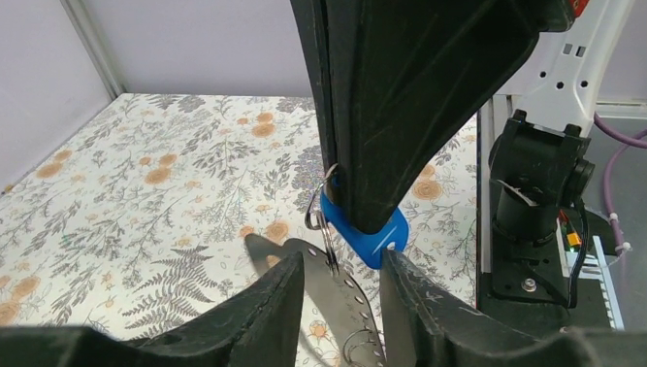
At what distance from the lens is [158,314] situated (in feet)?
1.491

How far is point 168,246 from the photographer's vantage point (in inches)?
20.99

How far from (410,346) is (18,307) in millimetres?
562

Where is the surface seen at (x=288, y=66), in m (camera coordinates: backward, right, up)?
(-0.780, -0.062, 0.213)

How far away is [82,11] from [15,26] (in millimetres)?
125

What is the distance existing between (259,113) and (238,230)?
287 mm

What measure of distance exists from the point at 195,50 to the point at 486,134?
0.548m

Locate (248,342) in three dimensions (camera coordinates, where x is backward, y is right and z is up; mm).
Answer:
(-70, -13, -27)

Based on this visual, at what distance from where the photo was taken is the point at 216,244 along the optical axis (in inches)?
20.61

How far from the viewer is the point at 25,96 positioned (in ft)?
2.394

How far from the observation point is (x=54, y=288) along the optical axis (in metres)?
0.504

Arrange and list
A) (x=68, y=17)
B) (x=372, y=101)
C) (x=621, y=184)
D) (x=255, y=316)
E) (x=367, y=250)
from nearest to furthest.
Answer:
(x=255, y=316)
(x=372, y=101)
(x=367, y=250)
(x=621, y=184)
(x=68, y=17)

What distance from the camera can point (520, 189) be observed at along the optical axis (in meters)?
0.390

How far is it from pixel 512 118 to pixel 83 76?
0.797 m

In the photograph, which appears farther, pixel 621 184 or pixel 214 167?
pixel 214 167

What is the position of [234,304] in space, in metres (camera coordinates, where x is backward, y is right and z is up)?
(-0.092, -0.020, -0.027)

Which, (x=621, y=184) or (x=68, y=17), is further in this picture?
(x=68, y=17)

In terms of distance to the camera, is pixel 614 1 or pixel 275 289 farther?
pixel 614 1

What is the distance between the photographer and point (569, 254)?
43.9 cm

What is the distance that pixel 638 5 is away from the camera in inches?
21.92

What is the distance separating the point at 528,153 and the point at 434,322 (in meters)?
0.340

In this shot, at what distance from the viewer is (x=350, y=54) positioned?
0.106 meters

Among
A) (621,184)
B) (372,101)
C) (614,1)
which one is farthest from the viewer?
(621,184)
